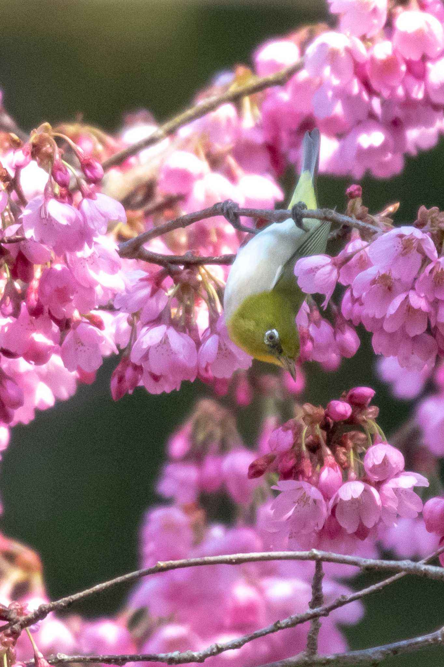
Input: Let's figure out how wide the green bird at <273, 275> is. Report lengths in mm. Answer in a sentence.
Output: The green bird at <273, 275> has a width of 38 millimeters.
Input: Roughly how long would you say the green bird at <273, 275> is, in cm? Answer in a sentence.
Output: Measured along its longest side, the green bird at <273, 275> is about 11 centimeters.
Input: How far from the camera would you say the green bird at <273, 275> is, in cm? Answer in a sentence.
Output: The distance from the camera to the green bird at <273, 275> is 59 centimeters.
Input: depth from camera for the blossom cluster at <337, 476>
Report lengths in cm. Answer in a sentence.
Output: Along the camera's viewing axis, the blossom cluster at <337, 476> is 49 centimeters out.
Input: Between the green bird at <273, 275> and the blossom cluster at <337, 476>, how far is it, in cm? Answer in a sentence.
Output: distance from the blossom cluster at <337, 476> to the green bird at <273, 275> is roughly 14 centimeters
